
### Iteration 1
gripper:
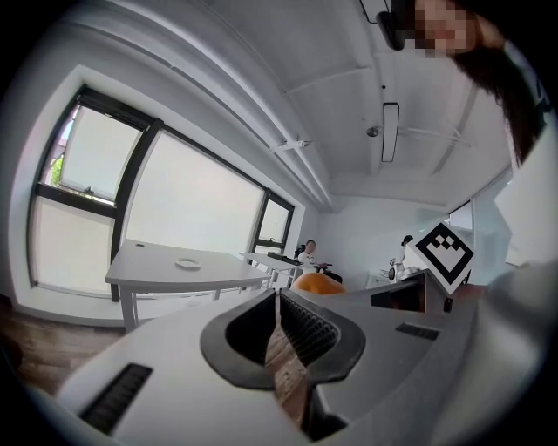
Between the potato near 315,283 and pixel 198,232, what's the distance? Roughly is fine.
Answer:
1.6 m

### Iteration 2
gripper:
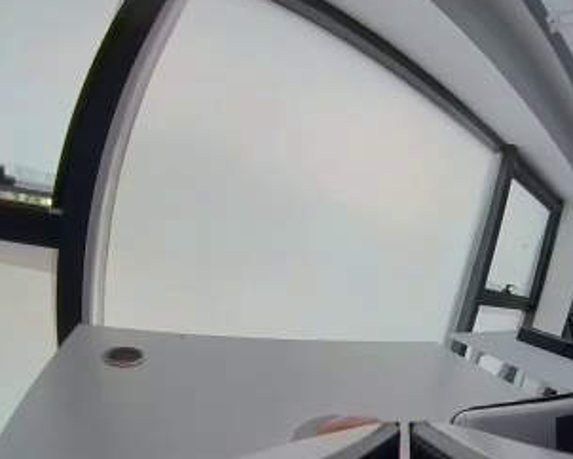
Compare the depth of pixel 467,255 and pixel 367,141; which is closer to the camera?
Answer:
pixel 367,141
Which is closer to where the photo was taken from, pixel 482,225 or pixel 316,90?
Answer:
pixel 316,90
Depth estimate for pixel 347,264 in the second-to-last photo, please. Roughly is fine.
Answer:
2.8 m
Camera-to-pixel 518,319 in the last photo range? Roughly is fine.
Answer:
1.6 m
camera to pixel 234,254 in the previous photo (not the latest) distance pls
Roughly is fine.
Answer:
1.8 m
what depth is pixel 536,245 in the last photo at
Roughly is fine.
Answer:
1.5 m
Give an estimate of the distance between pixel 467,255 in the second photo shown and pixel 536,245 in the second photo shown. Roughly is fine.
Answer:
0.8 m
